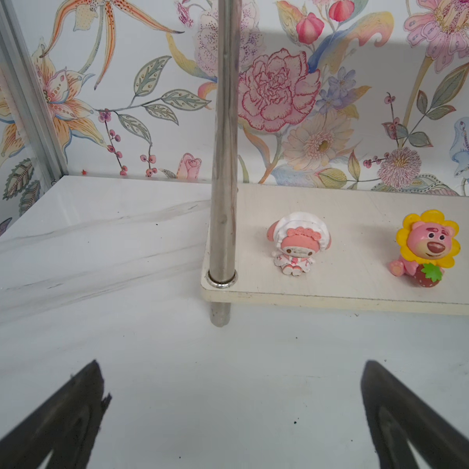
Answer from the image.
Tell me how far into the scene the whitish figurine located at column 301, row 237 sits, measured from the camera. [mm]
236

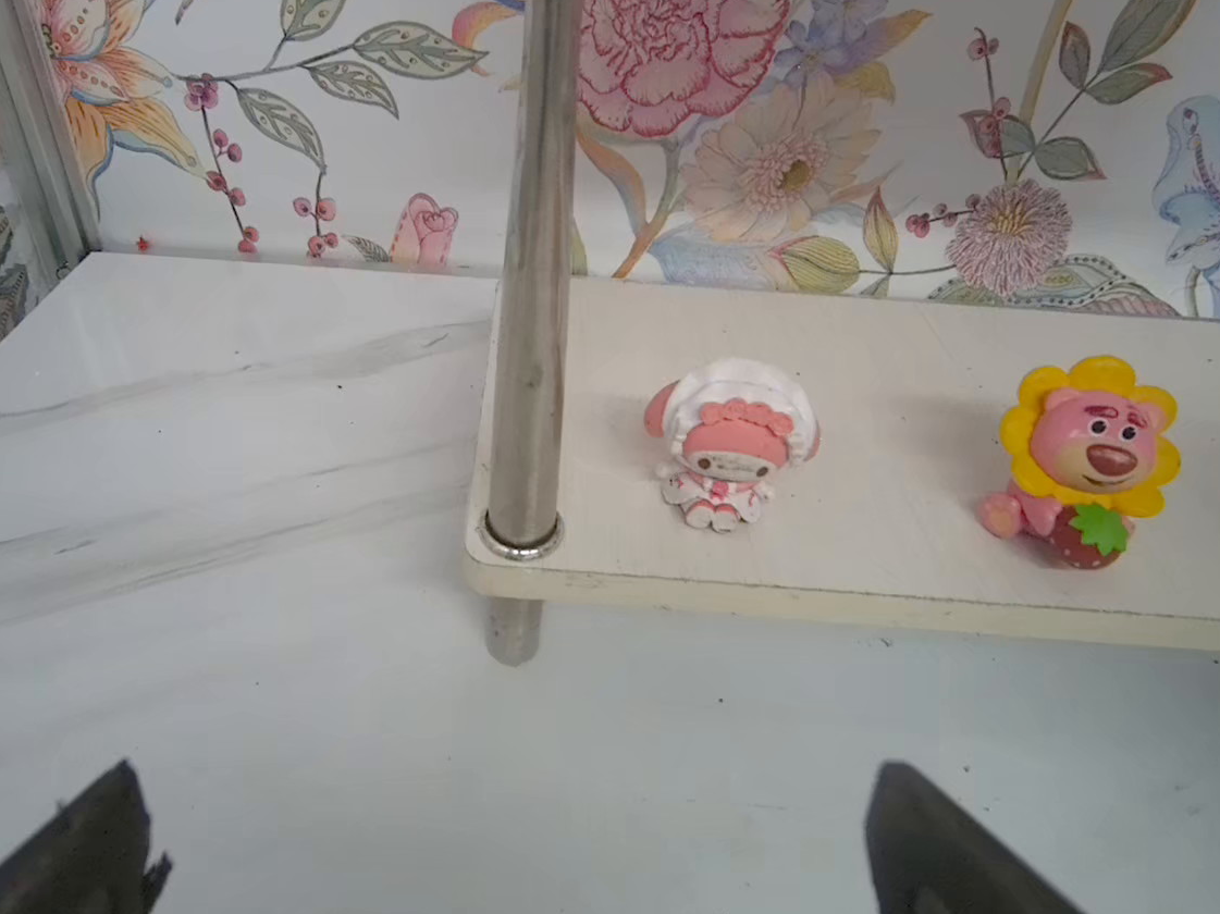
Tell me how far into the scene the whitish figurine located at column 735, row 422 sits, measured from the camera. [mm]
244

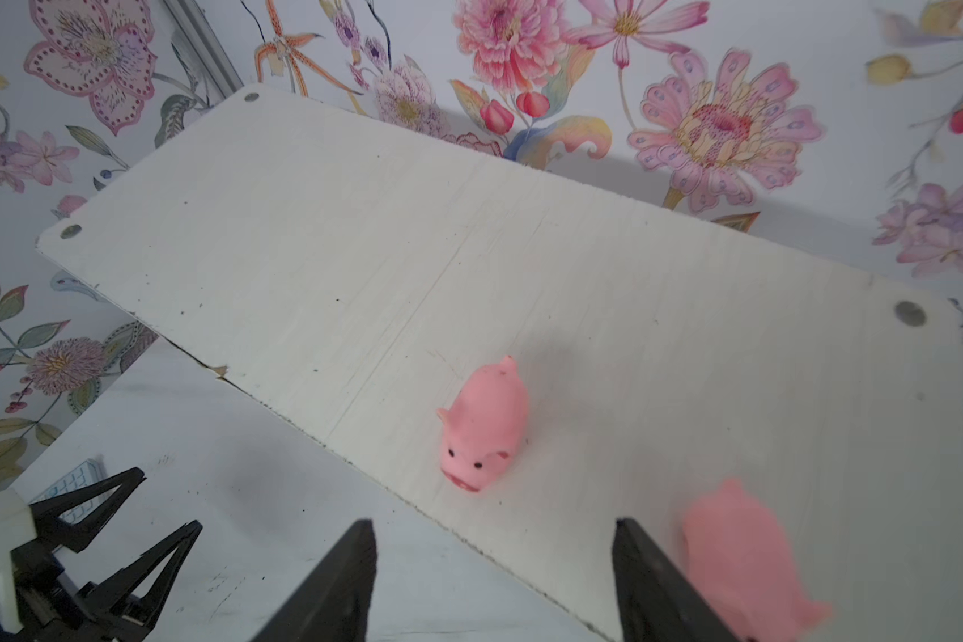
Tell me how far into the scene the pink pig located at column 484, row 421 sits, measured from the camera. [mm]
142

